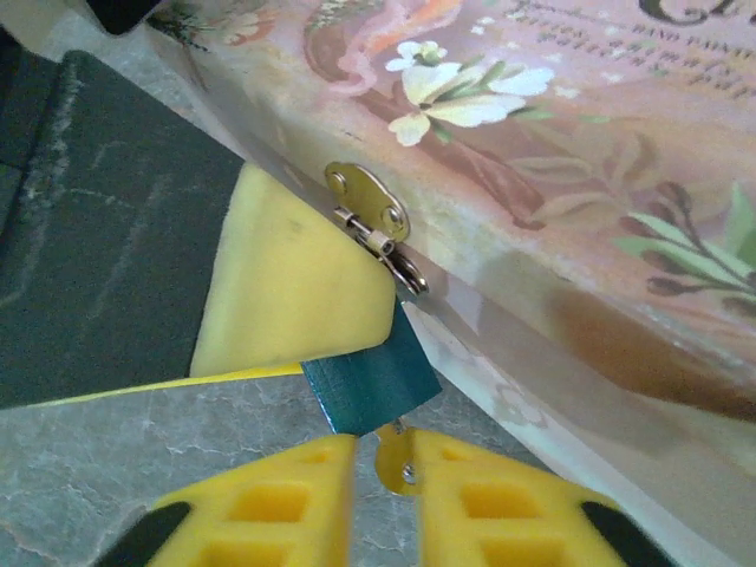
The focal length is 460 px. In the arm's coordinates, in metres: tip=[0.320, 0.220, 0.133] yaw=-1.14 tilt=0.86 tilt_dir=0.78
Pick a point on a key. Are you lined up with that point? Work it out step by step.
Key: pixel (396, 457)
Where the gripper would land if lowered straight down: (387, 453)
Error right in the picture ≈ 0.002 m
Error up in the picture ≈ -0.001 m
Picture right, in the arm's axes = (cos(yaw), sin(yaw)) = (cos(-1.14), sin(-1.14)) = (0.418, -0.909)
Picture up, in the arm's axes = (-sin(yaw), cos(yaw)) = (0.909, 0.418)
Move = error right × picture right + error up × picture up = 0.002 × (0.418, -0.909) + (-0.001) × (0.909, 0.418) = (0.000, -0.002) m
New position = tip + move = (0.320, 0.220) + (0.000, -0.002) = (0.320, 0.218) m
Distance to move = √(0.000² + (-0.002)²) = 0.002 m
Lined up (within 0.02 m)? 0.002 < 0.02, so yes
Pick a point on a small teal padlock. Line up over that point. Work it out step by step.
Small teal padlock: pixel (369, 384)
Where the gripper would land if lowered straight down: (387, 453)
Error right in the picture ≈ 0.000 m
Error up in the picture ≈ 0.013 m
Picture right, in the arm's axes = (cos(yaw), sin(yaw)) = (cos(-1.14), sin(-1.14)) = (0.418, -0.909)
Picture up, in the arm's axes = (-sin(yaw), cos(yaw)) = (0.909, 0.418)
Move = error right × picture right + error up × picture up = 0.000 × (0.418, -0.909) + 0.013 × (0.909, 0.418) = (0.012, 0.005) m
New position = tip + move = (0.320, 0.220) + (0.012, 0.005) = (0.332, 0.225) m
Distance to move = √(0.012² + 0.005²) = 0.013 m
Lined up already (within 0.02 m)? 0.013 < 0.02, so yes
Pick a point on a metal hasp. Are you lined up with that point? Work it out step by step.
Metal hasp: pixel (369, 207)
Where the gripper would land if lowered straight down: (387, 453)
Error right in the picture ≈ 0.004 m
Error up in the picture ≈ 0.047 m
Picture right, in the arm's axes = (cos(yaw), sin(yaw)) = (cos(-1.14), sin(-1.14)) = (0.418, -0.909)
Picture up, in the arm's axes = (-sin(yaw), cos(yaw)) = (0.909, 0.418)
Move = error right × picture right + error up × picture up = 0.004 × (0.418, -0.909) + 0.047 × (0.909, 0.418) = (0.044, 0.016) m
New position = tip + move = (0.320, 0.220) + (0.044, 0.016) = (0.364, 0.236) m
Distance to move = √(0.044² + 0.016²) = 0.047 m
Lined up (within 0.02 m)? 0.047 ≥ 0.02, so no
